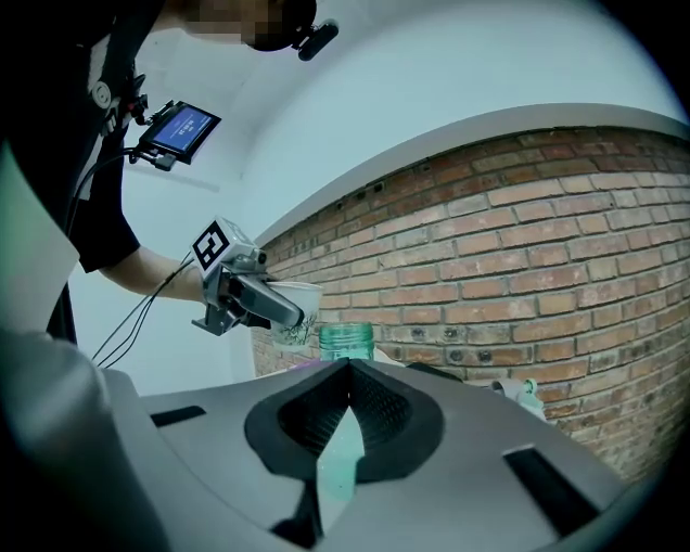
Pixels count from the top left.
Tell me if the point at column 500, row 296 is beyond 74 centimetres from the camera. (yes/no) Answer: no
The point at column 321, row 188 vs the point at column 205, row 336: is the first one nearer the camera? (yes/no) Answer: yes
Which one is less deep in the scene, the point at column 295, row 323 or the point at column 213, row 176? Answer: the point at column 295, row 323
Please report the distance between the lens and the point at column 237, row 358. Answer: 111.5 centimetres
